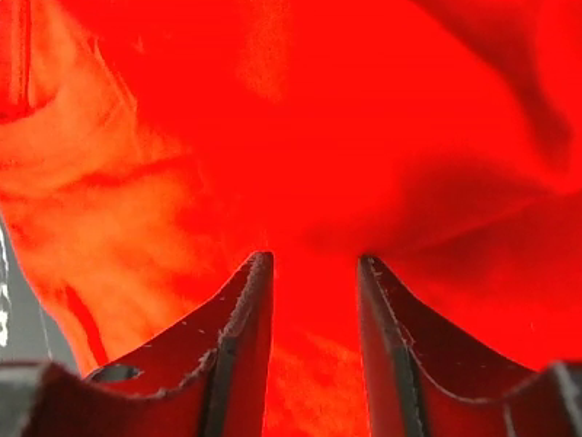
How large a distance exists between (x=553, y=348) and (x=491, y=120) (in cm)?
5.6

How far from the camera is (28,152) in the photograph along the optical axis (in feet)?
0.778

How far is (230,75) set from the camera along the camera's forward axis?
5.93 inches

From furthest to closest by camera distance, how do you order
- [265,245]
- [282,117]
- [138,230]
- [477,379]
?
[138,230], [265,245], [282,117], [477,379]

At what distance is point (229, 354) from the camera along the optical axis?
8.6cm

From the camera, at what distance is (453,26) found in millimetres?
125

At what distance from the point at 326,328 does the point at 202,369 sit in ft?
0.314

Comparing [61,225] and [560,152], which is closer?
[560,152]

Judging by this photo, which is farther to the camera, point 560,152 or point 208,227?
point 208,227

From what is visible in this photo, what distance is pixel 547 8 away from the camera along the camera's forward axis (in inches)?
4.33

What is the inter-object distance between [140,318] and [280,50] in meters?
0.131

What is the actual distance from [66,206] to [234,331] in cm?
16.3

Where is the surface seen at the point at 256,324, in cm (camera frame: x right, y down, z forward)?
(-0.7, 2.1, 11.4)

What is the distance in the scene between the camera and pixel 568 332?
5.01 inches

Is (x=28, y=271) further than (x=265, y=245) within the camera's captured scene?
Yes

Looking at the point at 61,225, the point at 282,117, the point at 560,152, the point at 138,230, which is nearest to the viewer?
the point at 560,152

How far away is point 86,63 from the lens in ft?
0.669

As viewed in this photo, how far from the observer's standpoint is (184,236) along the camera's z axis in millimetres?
200

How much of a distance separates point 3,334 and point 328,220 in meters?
0.238

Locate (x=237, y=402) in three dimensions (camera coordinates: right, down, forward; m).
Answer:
(-0.008, 0.029, 0.090)

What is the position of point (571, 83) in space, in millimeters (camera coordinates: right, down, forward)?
(56, -27, 110)

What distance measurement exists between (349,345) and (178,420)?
117 mm

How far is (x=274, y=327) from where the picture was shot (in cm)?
18.0
